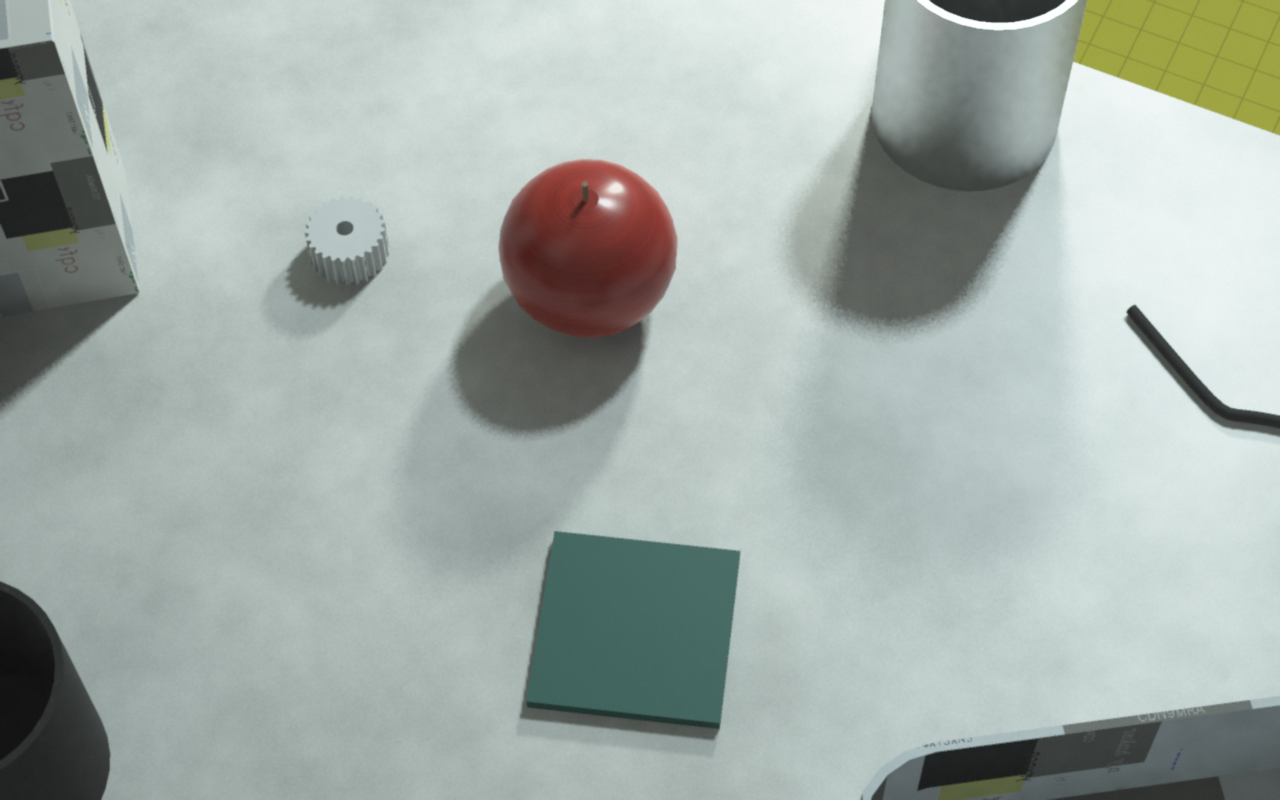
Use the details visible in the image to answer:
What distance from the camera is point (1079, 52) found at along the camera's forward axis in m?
2.00

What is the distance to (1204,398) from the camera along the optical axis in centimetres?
97.2

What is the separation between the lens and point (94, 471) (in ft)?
3.16

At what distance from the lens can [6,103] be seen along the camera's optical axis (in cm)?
89.2

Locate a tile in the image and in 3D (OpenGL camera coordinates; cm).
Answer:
(635, 630), at (-0.2, -9.0, -91.7)

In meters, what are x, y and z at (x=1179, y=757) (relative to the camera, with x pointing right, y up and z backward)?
(0.198, -0.131, -0.864)

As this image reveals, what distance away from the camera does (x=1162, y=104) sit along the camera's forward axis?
1058mm

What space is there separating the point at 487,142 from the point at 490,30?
6.5 cm

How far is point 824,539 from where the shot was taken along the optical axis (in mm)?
944

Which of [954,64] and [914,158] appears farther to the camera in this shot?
[914,158]

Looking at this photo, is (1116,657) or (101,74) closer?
(1116,657)

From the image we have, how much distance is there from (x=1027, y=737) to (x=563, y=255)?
0.27 meters

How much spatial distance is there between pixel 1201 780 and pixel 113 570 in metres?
0.43

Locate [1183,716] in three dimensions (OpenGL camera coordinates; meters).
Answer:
(0.192, -0.112, -0.832)

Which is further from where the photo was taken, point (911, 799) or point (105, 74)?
point (105, 74)

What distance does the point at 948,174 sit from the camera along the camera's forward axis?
1026 millimetres

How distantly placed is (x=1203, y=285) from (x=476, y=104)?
1.083 ft

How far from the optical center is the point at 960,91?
978 mm
